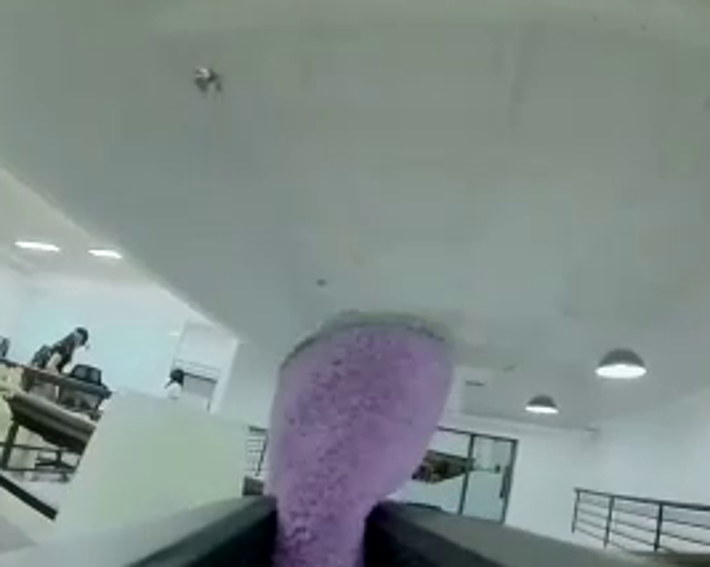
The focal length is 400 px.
Which is nearer in depth, the point at column 658, row 222 or the point at column 525, row 123?
=> point at column 525, row 123
Which one's nearer, the point at column 3, row 38 or the point at column 256, row 177?
=> point at column 3, row 38
Any idea how far the point at column 75, row 17 is from the point at column 658, row 222 in cm? Roughly is fine.
=> 498
Find out if the point at column 75, row 17 is farther than 100 centimeters from the camera
Return a boolean.
=> true
depth check: the point at column 565, row 17 vs the point at column 355, row 219, which is farther
=> point at column 355, row 219
